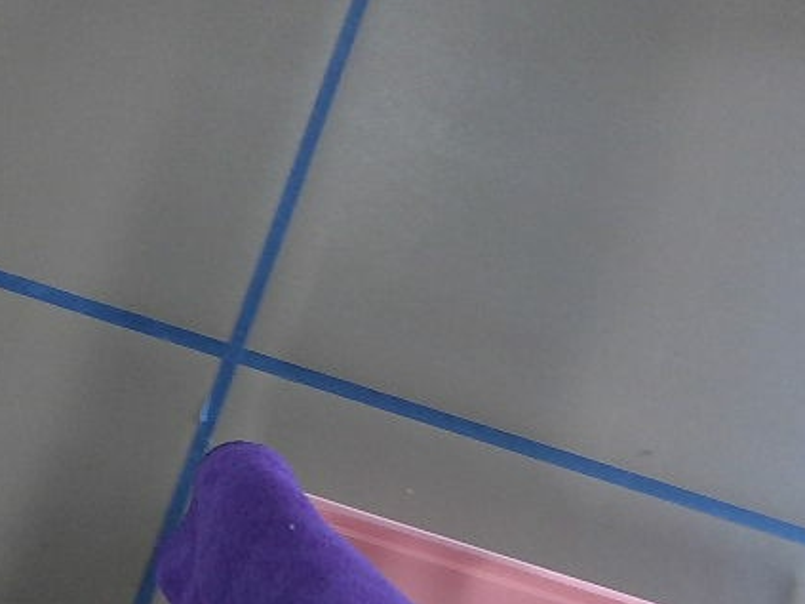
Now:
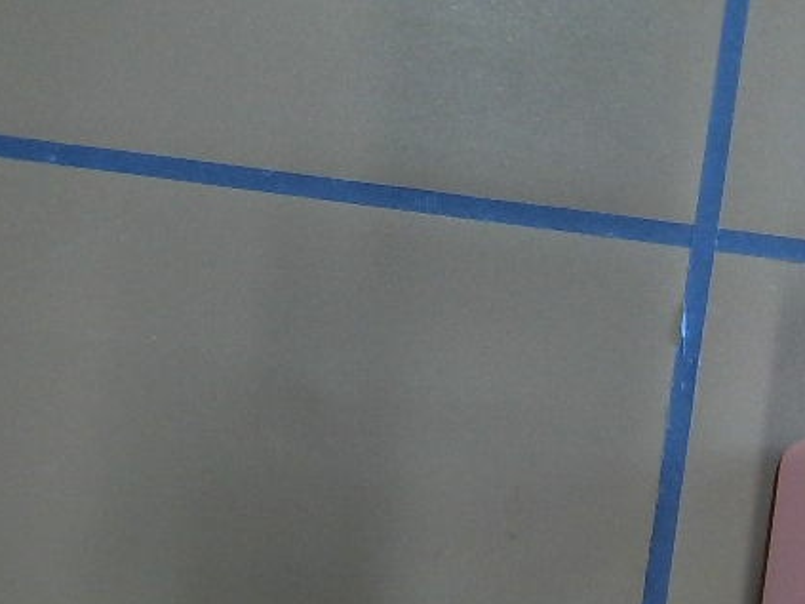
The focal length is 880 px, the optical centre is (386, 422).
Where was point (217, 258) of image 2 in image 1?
out of view
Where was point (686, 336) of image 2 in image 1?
[204, 420]
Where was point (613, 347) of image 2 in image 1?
[151, 418]
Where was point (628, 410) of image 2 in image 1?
[152, 465]
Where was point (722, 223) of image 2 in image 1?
[246, 345]
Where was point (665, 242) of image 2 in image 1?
[204, 351]
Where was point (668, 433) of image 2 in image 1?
[177, 486]
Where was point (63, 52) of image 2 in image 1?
out of view
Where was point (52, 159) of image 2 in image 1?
out of view
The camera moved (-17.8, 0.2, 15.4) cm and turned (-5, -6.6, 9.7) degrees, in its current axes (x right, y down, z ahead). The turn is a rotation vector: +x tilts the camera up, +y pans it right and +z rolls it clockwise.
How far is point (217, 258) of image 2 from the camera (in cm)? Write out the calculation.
Match in image 1: out of view, so can't triangulate
Depth by eye ≈ 38.6 cm
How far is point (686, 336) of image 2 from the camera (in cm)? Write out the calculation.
Match in image 1: (204, 420)
Lens distortion: small
Without the rotation = (204, 420) rotated by (5, 6.6, -9.7) degrees = (303, 366)
Parallax in x = 303 - 686 = -383 px
Pixels from centre = 303 - 386 = -83 px
Depth = (focal length · move right - pixels from centre · move ahead) / parallax = (880 · (-17.8) - (-83) · 15.4) / (-383) = (-15664 - (-1278.2)) / (-383) = -14385.8 / (-383) = 37.6 cm
